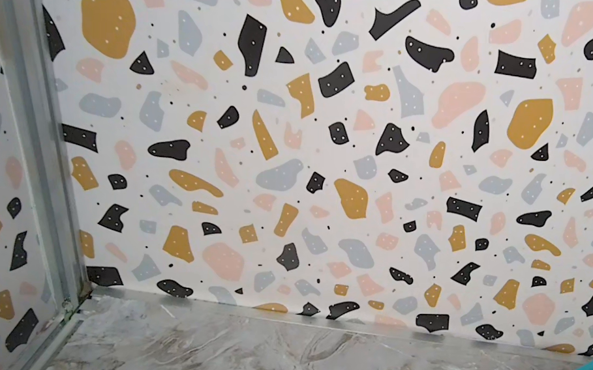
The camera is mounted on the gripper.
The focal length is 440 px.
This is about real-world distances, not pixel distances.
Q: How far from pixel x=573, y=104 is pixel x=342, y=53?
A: The vector from pixel x=342, y=53 to pixel x=573, y=104 has a length of 30.1 centimeters.
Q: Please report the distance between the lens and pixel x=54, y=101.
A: Pixel x=54, y=101 is at a depth of 60.8 centimeters.
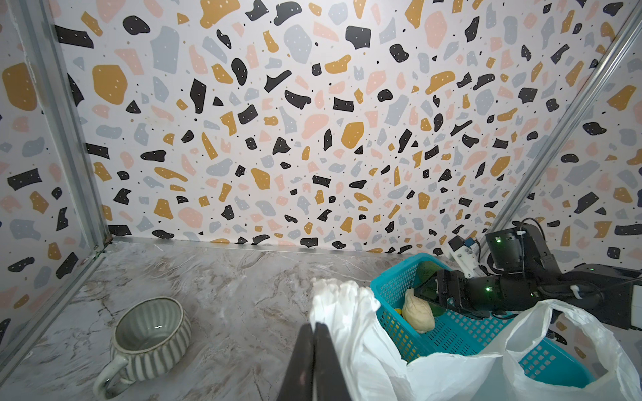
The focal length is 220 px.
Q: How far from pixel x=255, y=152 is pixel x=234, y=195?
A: The vector from pixel x=234, y=195 to pixel x=255, y=152 has a length of 12.1 centimeters.
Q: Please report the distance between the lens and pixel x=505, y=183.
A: Pixel x=505, y=183 is at a depth of 74.6 centimeters.
